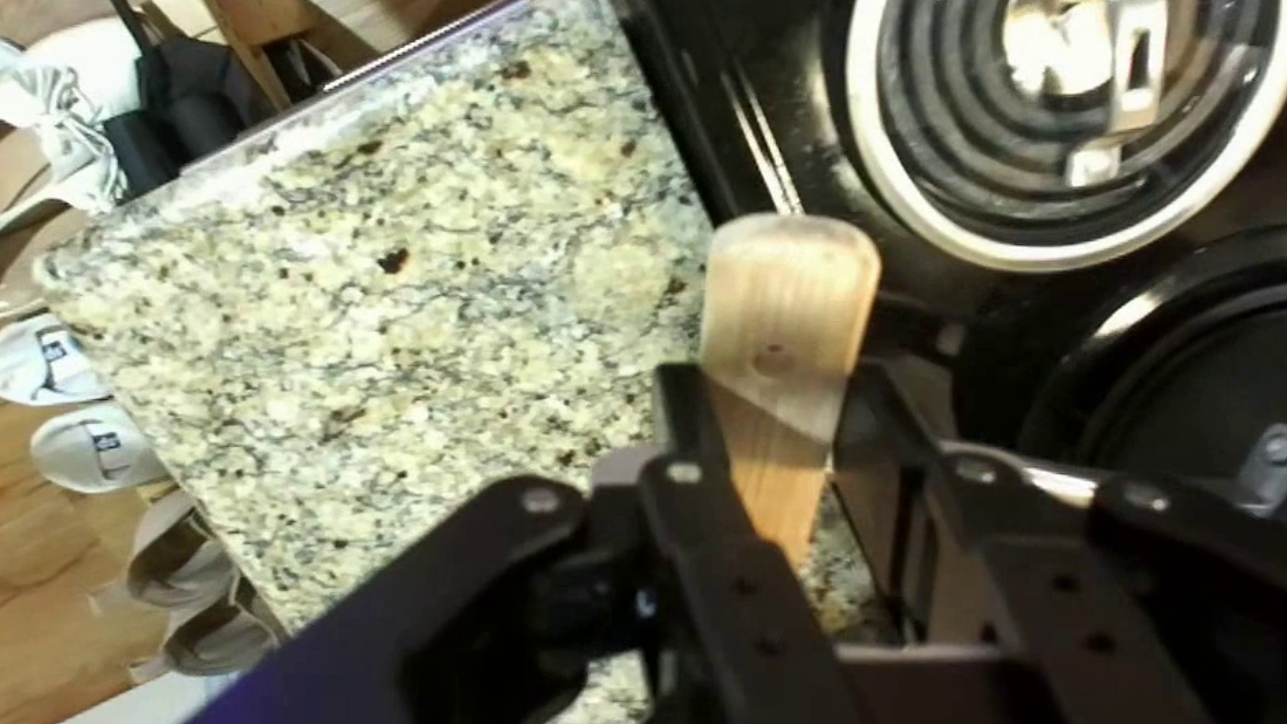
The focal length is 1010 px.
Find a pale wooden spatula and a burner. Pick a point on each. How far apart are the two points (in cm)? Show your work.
Pale wooden spatula: pixel (794, 266), depth ≈ 14.8 cm
Burner: pixel (1080, 6), depth ≈ 36.9 cm
Difference in the image plane ≈ 18.5 cm
Depth difference = 36.9 - 14.8 = 22.1 cm
Total distance = sqrt(difference in the image plane^2 + depth difference^2) = sqrt(18.5^2 + 22.1^2) = 28.8 cm
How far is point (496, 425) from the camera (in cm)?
47.6
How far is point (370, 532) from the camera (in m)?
0.49
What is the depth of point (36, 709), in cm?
144.4
